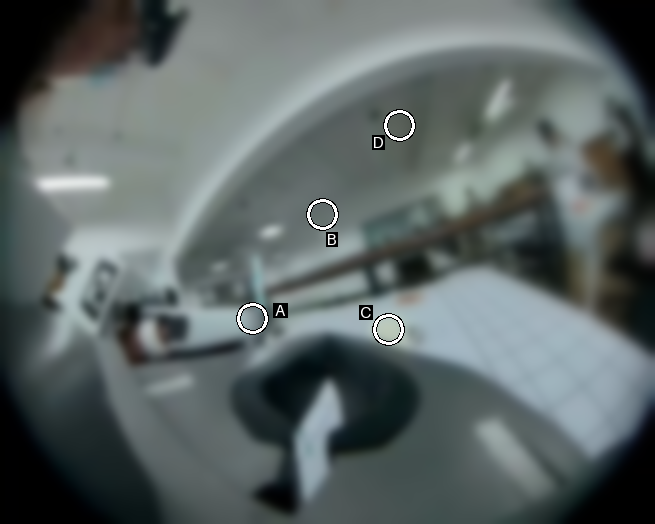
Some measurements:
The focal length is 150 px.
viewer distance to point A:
10.2 cm
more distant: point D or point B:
point B
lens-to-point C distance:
31.6 cm
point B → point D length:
344.6 cm
